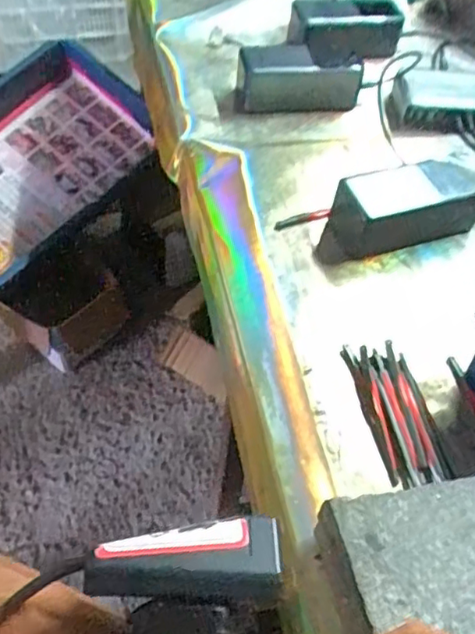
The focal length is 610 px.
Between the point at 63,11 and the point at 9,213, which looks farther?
the point at 63,11

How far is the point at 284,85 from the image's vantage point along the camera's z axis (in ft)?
2.06

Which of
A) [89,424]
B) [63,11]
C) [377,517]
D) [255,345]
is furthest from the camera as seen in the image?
[63,11]

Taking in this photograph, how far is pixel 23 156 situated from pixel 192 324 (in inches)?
17.10

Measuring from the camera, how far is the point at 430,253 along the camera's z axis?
20.82 inches

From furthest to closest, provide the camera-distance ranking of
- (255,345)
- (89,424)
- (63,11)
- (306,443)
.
(63,11) → (89,424) → (255,345) → (306,443)

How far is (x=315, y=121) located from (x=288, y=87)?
0.05m

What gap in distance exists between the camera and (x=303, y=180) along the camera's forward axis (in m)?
0.57

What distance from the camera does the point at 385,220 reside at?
0.49 meters

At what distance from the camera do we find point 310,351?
0.46m

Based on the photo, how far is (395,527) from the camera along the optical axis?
33.1 cm

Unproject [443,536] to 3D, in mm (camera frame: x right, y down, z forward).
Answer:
(112, 119, 329)

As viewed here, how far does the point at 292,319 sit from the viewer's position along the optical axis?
1.558ft

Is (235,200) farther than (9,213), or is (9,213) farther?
(9,213)

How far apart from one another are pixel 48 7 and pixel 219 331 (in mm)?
1114

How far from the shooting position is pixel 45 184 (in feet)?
3.36

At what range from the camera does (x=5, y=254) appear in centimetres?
100.3

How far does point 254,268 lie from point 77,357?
0.60 meters

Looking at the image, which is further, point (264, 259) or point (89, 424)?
point (89, 424)

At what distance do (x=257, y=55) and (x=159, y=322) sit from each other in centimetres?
52.3

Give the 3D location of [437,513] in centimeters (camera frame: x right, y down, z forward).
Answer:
(11.1, 10.9, 33.7)

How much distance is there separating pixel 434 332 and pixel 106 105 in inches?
32.54

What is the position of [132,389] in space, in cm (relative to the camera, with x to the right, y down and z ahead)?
(-17.9, 12.4, 103.7)
